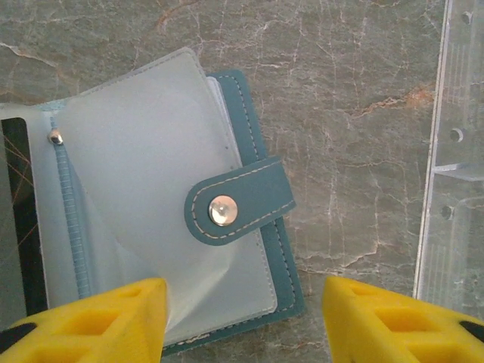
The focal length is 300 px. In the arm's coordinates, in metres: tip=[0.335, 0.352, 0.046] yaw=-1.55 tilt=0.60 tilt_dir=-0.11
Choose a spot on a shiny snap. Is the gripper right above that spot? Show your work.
Shiny snap: pixel (222, 208)
Where the gripper would land: (240, 275)
Offset right in the image ≈ -0.007 m
Offset up in the image ≈ 0.025 m
Image right, in the arm's axes = (cos(yaw), sin(yaw)) = (cos(-1.55), sin(-1.55)) = (0.021, -1.000)
Image up, in the arm's axes = (-sin(yaw), cos(yaw)) = (1.000, 0.021)
Move = offset right × image right + offset up × image up = -0.007 × (0.021, -1.000) + 0.025 × (1.000, 0.021) = (0.025, 0.008) m
Target = tip + move = (0.335, 0.352) + (0.025, 0.008) = (0.360, 0.360) m
Distance to move = √(0.025² + 0.008²) = 0.026 m
Lined up (within 0.02 m)? 0.026 ≥ 0.02, so no
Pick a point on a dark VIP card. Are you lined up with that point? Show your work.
Dark VIP card: pixel (13, 128)
Where the gripper would land: (240, 275)
Offset right in the image ≈ -0.079 m
Offset up in the image ≈ 0.053 m
Image right, in the arm's axes = (cos(yaw), sin(yaw)) = (cos(-1.55), sin(-1.55)) = (0.021, -1.000)
Image up, in the arm's axes = (-sin(yaw), cos(yaw)) = (1.000, 0.021)
Move = offset right × image right + offset up × image up = -0.079 × (0.021, -1.000) + 0.053 × (1.000, 0.021) = (0.051, 0.080) m
Target = tip + move = (0.335, 0.352) + (0.051, 0.080) = (0.386, 0.432) m
Distance to move = √(0.051² + 0.080²) = 0.095 m
Lined up (within 0.02 m)? 0.095 ≥ 0.02, so no
